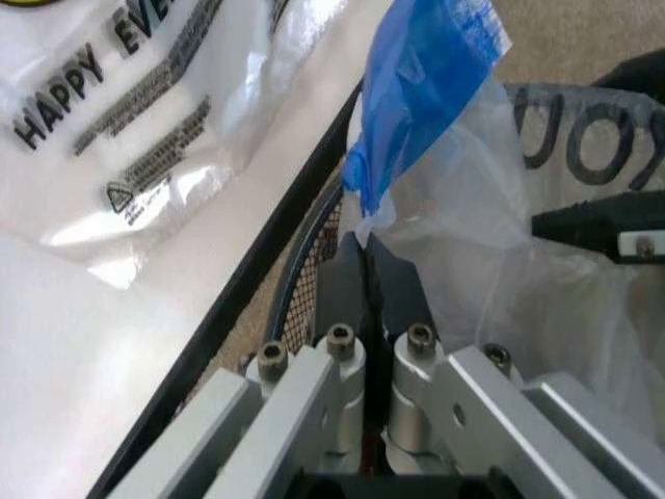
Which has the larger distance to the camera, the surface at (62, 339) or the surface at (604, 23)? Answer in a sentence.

The surface at (604, 23) is more distant.

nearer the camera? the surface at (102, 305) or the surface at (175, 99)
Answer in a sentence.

The surface at (175, 99) is closer.

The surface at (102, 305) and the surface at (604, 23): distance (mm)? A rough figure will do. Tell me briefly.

Around 650 mm, point to point.

